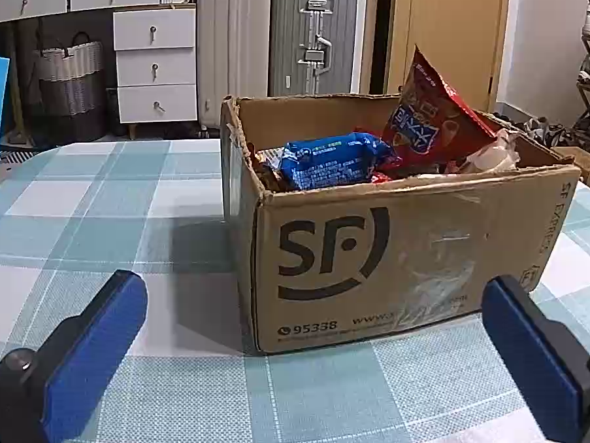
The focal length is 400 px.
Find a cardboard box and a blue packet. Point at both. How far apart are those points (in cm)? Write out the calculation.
Cardboard box: at (330, 266), depth ≈ 25.7 cm
Blue packet: at (345, 159), depth ≈ 31.0 cm
Offset across the image ≈ 7.1 cm
Depth offset = 31.0 − 25.7 = 5.3 cm
Total distance = √(offset across the image² + depth offset²) = √(7.1² + 5.3²) = 8.9 cm
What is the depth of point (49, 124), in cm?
222.4
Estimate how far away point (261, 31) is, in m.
2.323
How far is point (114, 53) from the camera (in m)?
2.170
